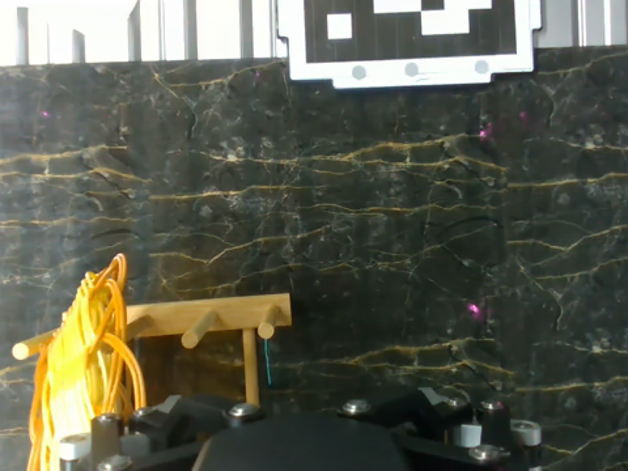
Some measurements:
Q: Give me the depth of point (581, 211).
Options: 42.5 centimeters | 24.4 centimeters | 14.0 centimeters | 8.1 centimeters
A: 42.5 centimeters
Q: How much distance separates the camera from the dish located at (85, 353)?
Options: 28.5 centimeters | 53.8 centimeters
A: 28.5 centimeters
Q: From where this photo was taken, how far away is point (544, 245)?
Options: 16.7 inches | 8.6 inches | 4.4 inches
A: 16.7 inches
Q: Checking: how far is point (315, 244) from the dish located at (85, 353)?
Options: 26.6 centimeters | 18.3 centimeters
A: 18.3 centimeters
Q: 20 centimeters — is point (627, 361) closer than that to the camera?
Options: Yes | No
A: No
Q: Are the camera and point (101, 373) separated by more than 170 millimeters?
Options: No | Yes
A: Yes
